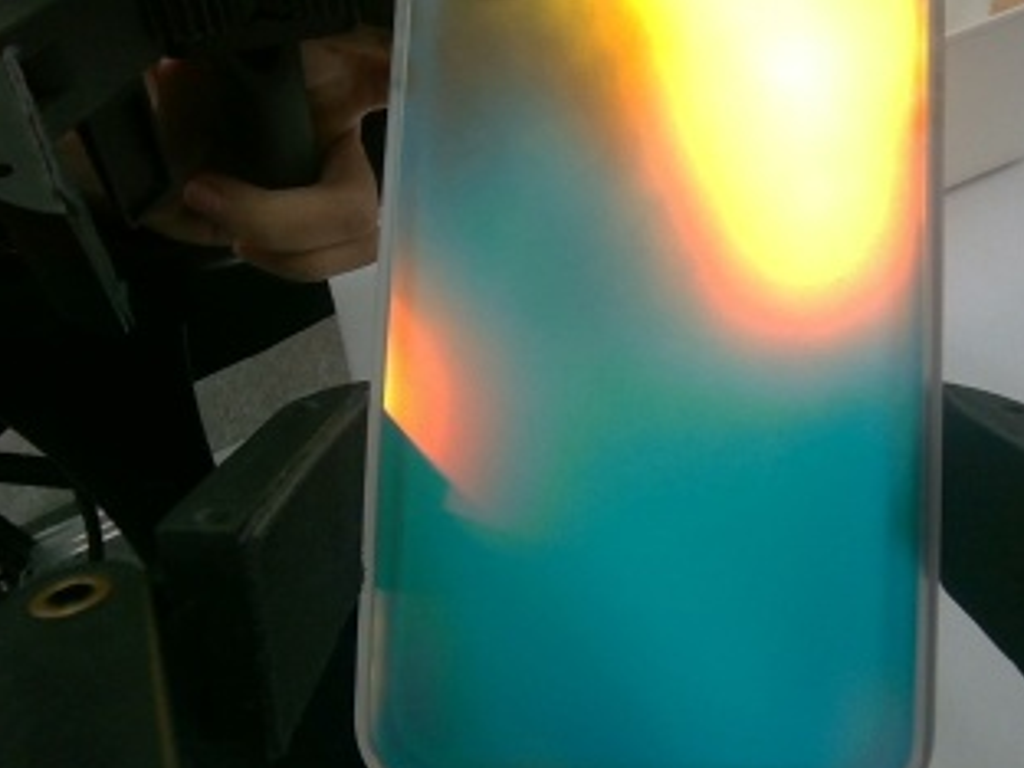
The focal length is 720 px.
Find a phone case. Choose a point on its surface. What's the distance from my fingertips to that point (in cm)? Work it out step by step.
Where the fingertips would meet: at (636, 431), depth ≈ 11.2 cm
Phone case: at (644, 618), depth ≈ 8.1 cm
Forward = object depth - fingertip depth = 8.1 - 11.2 = -3.1 cm
Right of the fingertips ≈ -0.1 cm
Down from the fingertips ≈ 2.0 cm
Straight-line distance = √(forward² + right² + down²) = √((-3.1)² + (-0.1)² + 2.0²) = 3.7 cm
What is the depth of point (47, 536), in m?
1.297
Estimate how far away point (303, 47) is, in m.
0.189
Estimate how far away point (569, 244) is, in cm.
8.4
